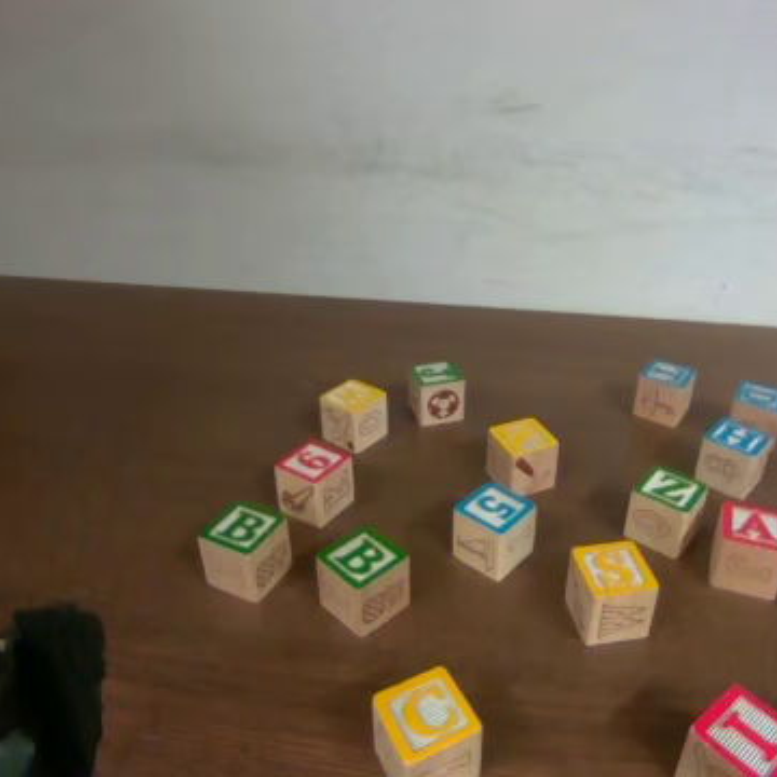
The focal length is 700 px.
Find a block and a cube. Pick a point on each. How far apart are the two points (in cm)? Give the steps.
Block: pixel (430, 732), depth: about 23.6 cm
Cube: pixel (242, 540), depth: about 31.8 cm
Offset across the image: about 10.0 cm
Depth offset = 31.8 - 23.6 = 8.2 cm
Straight-line distance = sqrt(offset across the image^2 + depth offset^2) = sqrt(10.0^2 + 8.2^2) = 12.9 cm
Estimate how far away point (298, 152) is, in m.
0.581
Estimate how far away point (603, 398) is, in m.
0.493
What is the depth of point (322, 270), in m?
0.631
